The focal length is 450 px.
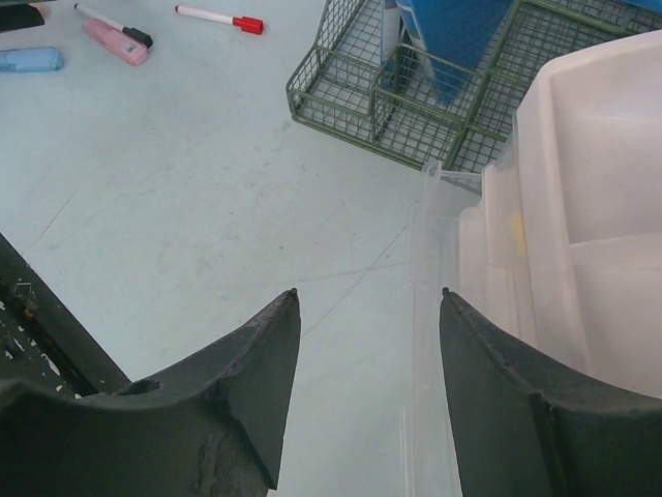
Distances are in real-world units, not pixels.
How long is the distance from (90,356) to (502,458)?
39.7cm

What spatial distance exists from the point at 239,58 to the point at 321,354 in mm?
346

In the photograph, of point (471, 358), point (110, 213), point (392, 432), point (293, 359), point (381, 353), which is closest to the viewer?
point (471, 358)

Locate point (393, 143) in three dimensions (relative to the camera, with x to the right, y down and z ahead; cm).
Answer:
(6.7, -11.1, 46.8)

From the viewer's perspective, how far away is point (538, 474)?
0.201 ft

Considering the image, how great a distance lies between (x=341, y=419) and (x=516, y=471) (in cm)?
31.4

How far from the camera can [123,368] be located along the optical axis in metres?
0.387

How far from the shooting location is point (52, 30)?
535mm

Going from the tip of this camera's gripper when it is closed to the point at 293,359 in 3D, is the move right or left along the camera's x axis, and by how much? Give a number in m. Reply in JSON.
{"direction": "left", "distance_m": 0.024}

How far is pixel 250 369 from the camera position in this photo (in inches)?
3.50

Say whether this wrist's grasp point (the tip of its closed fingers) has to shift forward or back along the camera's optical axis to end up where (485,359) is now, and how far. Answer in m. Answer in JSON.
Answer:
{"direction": "back", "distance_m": 0.061}

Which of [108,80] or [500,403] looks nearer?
[500,403]

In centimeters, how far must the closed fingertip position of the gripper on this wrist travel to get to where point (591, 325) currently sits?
9.2

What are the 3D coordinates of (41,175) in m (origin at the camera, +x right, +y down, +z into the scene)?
(-0.280, -0.071, 0.461)

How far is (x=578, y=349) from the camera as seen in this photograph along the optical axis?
0.525ft

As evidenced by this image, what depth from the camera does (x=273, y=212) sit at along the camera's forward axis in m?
0.440

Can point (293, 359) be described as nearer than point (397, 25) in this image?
Yes

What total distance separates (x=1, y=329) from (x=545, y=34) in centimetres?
65.2

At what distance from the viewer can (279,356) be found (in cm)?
11.5

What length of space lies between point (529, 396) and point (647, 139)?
0.734ft

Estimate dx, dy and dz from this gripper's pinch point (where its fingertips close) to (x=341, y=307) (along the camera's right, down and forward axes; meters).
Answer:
(-0.002, 0.036, 0.253)

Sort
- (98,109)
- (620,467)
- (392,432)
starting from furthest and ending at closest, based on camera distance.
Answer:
(98,109)
(392,432)
(620,467)

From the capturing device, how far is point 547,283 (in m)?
0.179

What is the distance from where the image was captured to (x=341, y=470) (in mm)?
351

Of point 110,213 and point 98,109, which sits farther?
point 98,109

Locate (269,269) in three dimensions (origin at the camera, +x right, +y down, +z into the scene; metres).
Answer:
(-0.055, 0.019, 0.418)

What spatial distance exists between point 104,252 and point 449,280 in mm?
318
